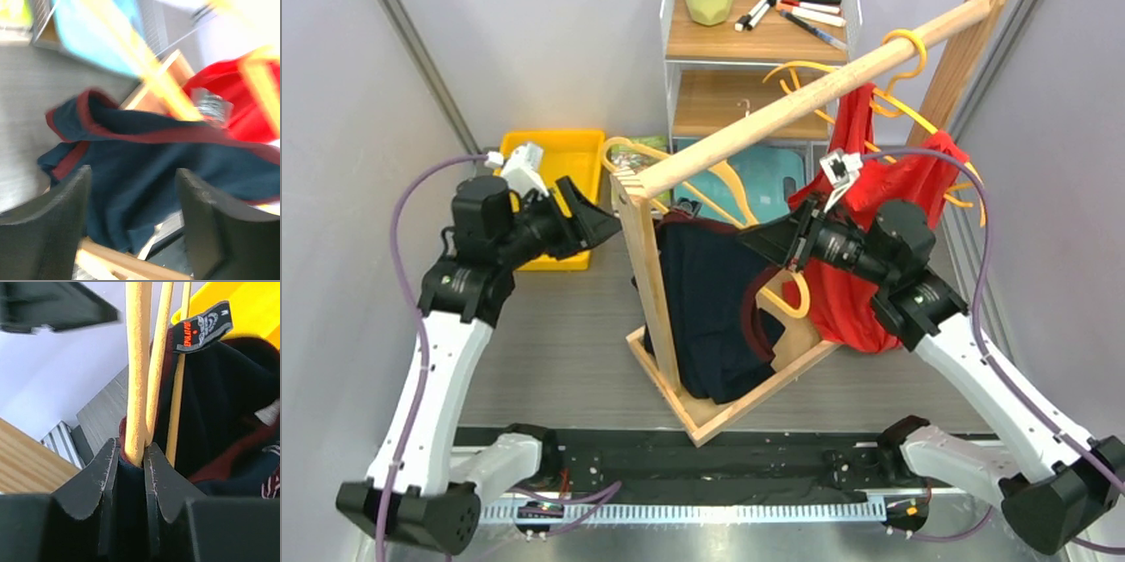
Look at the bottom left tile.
> Camera distance of point (67, 487)?
Roughly 9.2 cm.
> What's the distance from my viewpoint to point (109, 421)?
Roughly 76.9 cm.
> Checking: how far is point (115, 350) from my camera right now?
Roughly 83.3 cm.
> Next: point (13, 364) or point (68, 412), which is closer to the camera?
Point (13, 364).
> distance point (68, 412) and point (67, 487)
Roughly 80.2 cm.
> What is the direct line distance between point (60, 335) and point (115, 350)?
Roughly 14.0 cm.
